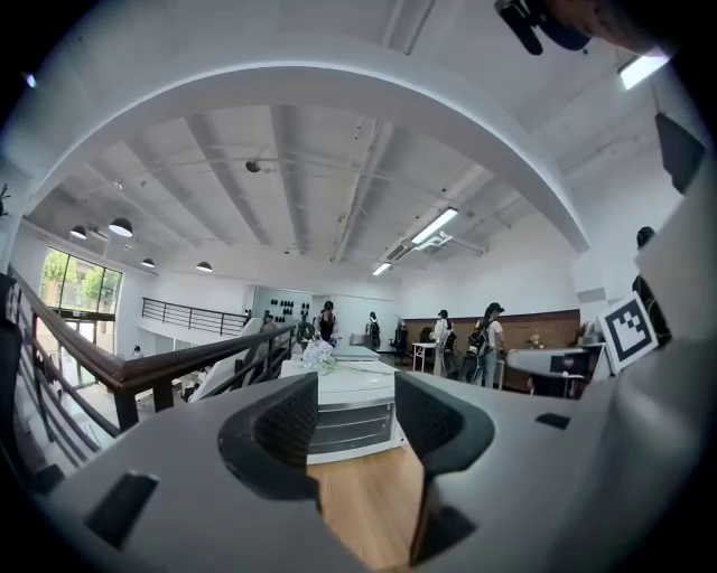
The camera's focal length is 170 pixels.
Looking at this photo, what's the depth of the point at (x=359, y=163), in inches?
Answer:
around 90.4 in
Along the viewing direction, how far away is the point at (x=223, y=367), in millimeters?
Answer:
around 3002 mm
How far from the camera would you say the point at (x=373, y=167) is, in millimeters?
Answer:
around 2197 mm
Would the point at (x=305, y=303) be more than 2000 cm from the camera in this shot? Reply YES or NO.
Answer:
NO
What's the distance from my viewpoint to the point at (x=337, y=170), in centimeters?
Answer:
around 256.4 cm
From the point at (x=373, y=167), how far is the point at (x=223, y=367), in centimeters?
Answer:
around 492.0 cm
